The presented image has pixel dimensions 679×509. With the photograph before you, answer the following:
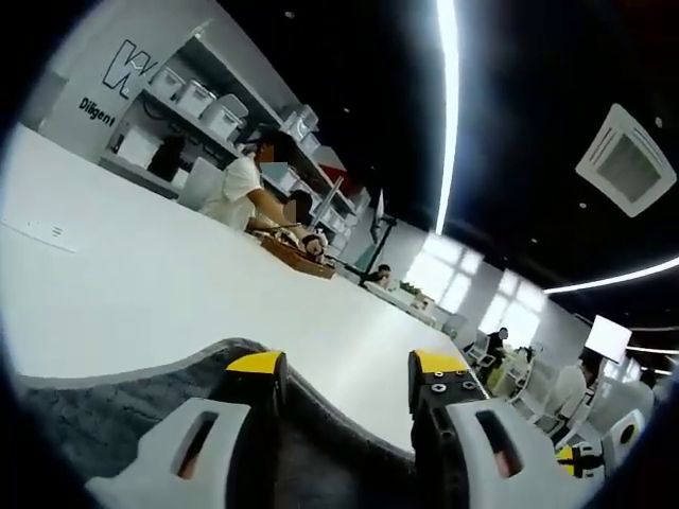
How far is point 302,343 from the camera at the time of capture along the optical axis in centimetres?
29.4

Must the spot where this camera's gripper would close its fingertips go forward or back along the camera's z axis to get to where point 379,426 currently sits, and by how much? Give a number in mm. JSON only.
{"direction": "forward", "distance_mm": 51}

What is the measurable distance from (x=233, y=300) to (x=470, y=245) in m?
5.747

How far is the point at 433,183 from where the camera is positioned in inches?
139.64

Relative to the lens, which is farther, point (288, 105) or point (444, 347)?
point (288, 105)

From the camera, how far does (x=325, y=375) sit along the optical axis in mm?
236

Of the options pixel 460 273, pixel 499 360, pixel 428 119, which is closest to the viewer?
pixel 428 119

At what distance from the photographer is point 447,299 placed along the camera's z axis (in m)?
4.977

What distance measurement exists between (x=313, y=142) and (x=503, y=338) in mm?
5171

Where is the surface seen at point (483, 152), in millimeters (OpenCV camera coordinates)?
(1802, -1308, 2260)

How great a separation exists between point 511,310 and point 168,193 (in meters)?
6.813

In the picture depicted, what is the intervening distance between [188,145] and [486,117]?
3242 millimetres

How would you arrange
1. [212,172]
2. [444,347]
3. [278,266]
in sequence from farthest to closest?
[212,172] > [444,347] > [278,266]

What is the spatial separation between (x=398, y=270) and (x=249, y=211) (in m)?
4.671

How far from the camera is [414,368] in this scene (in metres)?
0.100

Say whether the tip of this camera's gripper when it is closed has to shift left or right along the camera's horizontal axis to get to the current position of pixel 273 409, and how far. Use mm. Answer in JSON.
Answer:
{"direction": "left", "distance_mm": 24}

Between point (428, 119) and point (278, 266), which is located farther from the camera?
point (428, 119)

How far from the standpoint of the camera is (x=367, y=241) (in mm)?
5482

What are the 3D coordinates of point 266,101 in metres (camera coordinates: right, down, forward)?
(-0.979, -1.964, 2.284)

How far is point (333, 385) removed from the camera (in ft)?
0.730

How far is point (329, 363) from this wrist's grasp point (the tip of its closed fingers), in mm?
178

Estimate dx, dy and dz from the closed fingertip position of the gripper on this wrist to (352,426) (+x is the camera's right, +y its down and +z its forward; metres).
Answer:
(0.010, 0.082, 0.011)

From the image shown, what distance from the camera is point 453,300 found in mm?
4921

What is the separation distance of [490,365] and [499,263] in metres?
2.599

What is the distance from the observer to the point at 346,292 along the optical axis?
101.6 centimetres

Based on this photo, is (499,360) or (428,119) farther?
(499,360)

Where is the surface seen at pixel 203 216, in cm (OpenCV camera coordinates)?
(-56.8, -15.1, 77.9)
